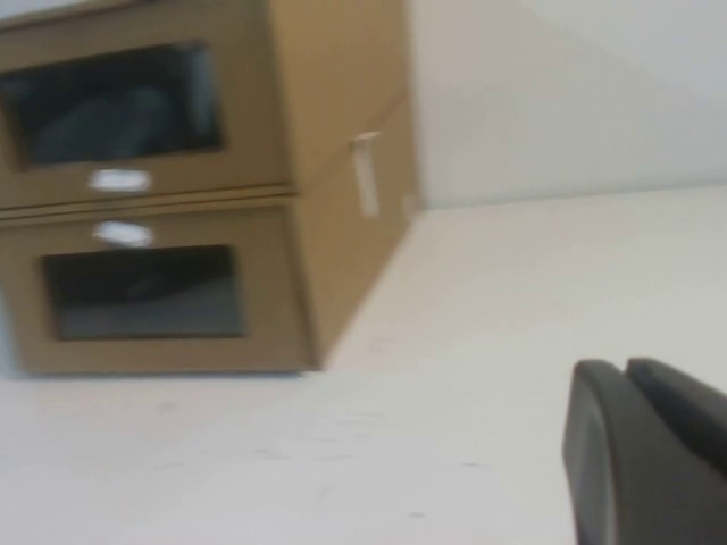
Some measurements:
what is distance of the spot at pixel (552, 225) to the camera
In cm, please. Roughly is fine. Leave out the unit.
74
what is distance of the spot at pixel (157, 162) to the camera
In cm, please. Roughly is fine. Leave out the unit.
50
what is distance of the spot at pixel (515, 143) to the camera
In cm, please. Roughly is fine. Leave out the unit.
79
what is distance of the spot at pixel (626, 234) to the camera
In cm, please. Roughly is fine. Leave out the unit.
68
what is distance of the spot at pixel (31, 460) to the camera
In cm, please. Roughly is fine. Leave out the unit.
49
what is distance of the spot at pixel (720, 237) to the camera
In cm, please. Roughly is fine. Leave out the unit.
65
